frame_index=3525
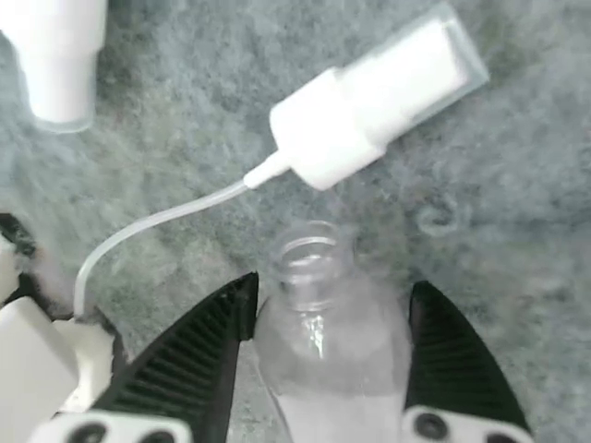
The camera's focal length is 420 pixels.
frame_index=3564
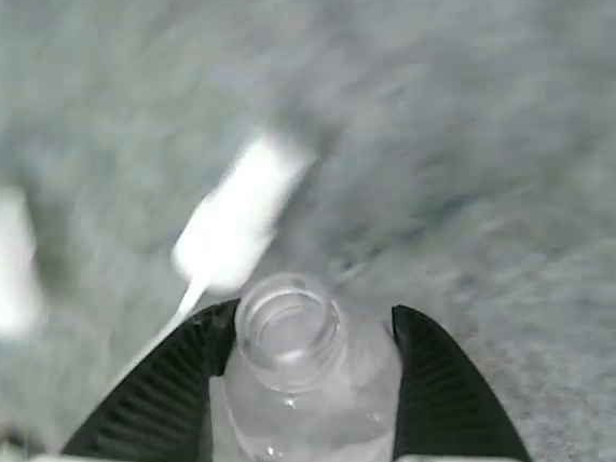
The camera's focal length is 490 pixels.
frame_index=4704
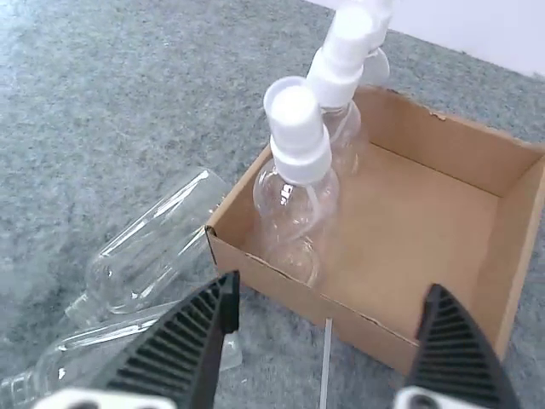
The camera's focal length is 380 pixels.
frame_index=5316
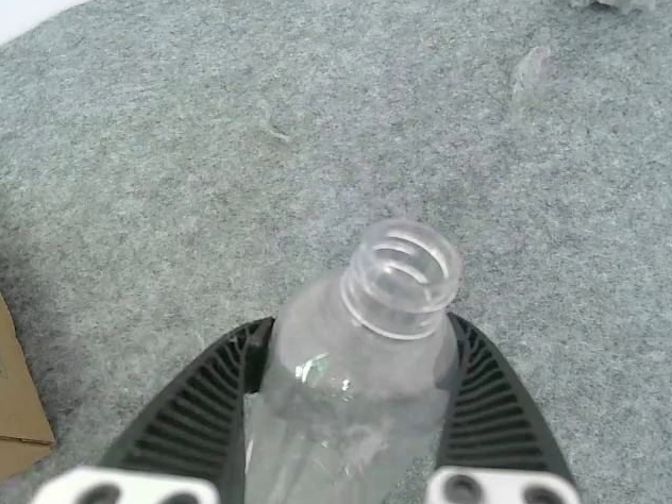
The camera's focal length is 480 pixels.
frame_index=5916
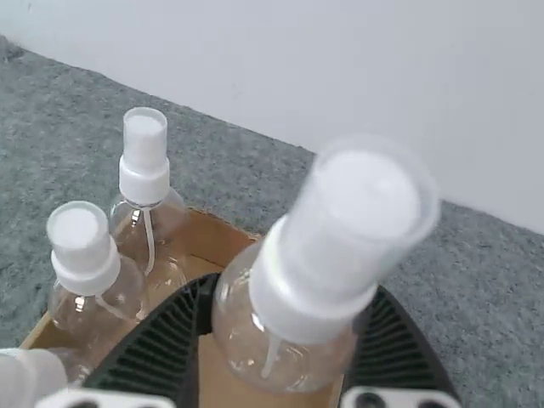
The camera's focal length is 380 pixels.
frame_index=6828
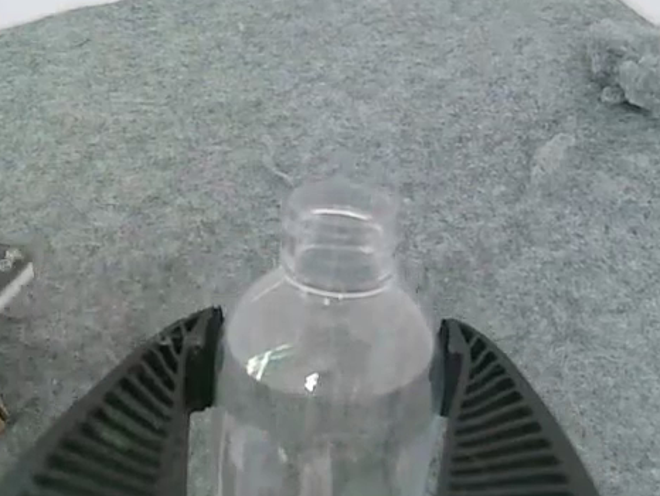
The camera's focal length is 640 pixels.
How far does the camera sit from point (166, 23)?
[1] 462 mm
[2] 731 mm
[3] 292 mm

[1]

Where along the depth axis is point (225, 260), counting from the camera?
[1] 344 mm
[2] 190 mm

[1]

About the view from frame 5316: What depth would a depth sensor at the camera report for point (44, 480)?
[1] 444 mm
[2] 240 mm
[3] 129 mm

[2]

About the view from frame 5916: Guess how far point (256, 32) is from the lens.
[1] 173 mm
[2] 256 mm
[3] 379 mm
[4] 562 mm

[3]

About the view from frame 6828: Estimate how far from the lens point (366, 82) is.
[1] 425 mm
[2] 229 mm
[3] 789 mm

[1]

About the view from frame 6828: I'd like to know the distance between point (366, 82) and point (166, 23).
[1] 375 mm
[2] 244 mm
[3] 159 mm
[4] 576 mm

[3]

